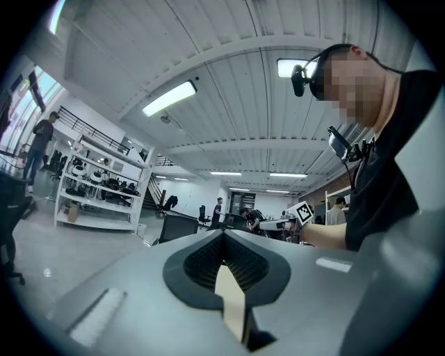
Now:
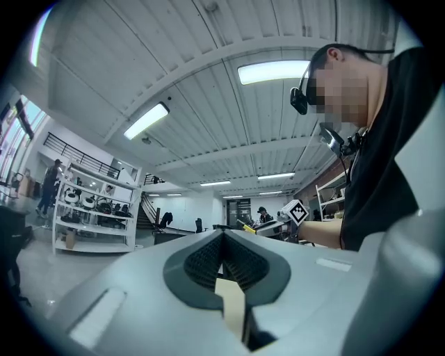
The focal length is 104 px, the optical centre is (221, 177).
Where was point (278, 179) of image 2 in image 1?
[288, 178]
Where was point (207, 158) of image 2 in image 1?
[223, 146]
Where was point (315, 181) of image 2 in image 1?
[324, 187]
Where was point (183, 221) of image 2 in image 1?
[187, 206]
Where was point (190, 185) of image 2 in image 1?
[199, 171]
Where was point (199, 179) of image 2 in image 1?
[210, 167]
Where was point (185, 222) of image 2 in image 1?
[188, 207]
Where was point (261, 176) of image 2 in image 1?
[272, 173]
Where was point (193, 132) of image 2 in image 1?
[214, 117]
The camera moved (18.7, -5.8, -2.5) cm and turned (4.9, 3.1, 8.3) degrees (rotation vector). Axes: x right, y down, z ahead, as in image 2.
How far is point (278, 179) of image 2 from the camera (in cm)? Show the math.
In image 1: (288, 178)
Lens distortion: too large to triangulate
Estimated depth ~ 414.9 cm
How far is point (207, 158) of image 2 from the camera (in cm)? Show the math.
In image 1: (223, 146)
Lens distortion: small
Without the rotation = (223, 146) rotated by (-4.9, -3.1, -8.3) degrees = (214, 156)
Parallax in x = 214 - 207 = 7 px, too small to triangulate
Estimated depth ~ 277.6 cm
